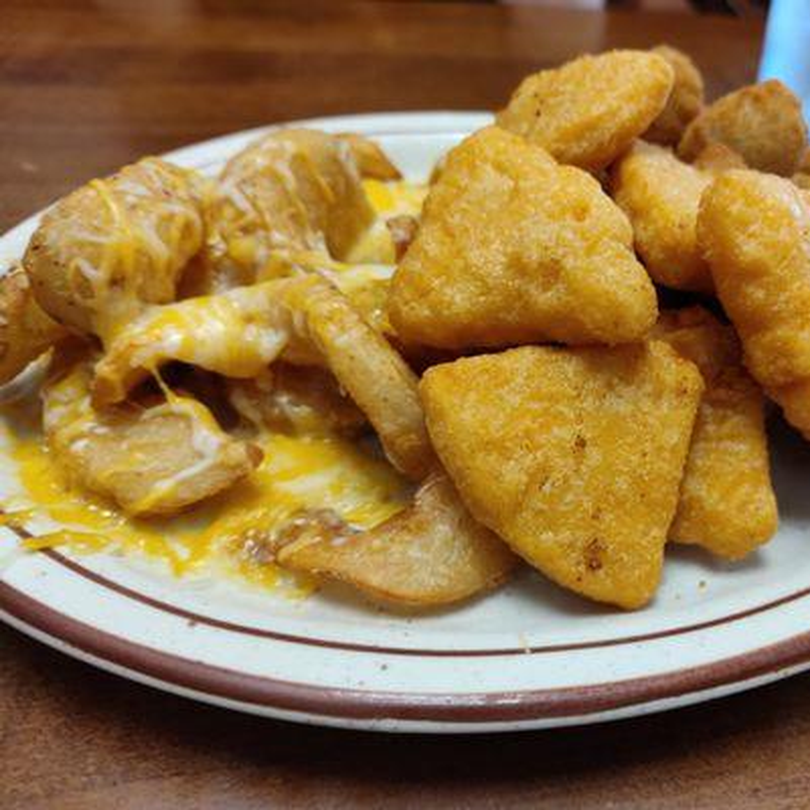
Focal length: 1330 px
(1) Camera-to-pixel 592,495 range? [m] No need to be exact.
Solution: about 0.30 m
(2) I'd like the distance from the camera to the triangular breaded nugget near 570,456. [m] No need to be exact.
Solution: about 0.30 m
(3) What's the range from the camera to pixel 248,385? [m] No need to be exact.
Solution: about 0.34 m
